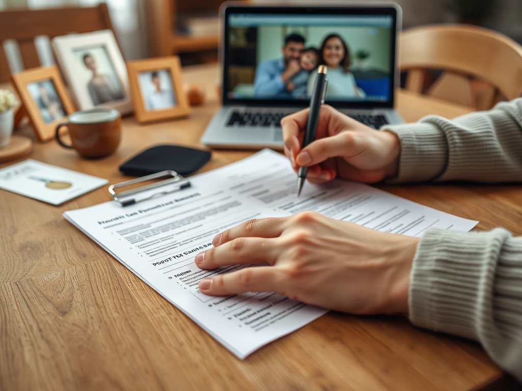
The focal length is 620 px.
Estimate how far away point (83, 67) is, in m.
0.91
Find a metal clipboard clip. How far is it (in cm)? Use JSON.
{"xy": [148, 189], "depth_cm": 70.7}
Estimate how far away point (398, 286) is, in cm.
52.5
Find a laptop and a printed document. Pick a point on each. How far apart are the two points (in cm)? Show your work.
Laptop: at (294, 62), depth ~ 92.3 cm
Printed document: at (223, 209), depth ~ 67.3 cm
Difference across the image ~ 23.2 cm
Depth difference = 92.3 - 67.3 = 25.0 cm
Total distance = sqrt(difference across the image**2 + depth difference**2) = sqrt(23.2**2 + 25.0**2) = 34.1 cm
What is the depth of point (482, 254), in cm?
51.8
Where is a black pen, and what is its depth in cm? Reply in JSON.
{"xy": [312, 119], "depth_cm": 72.0}
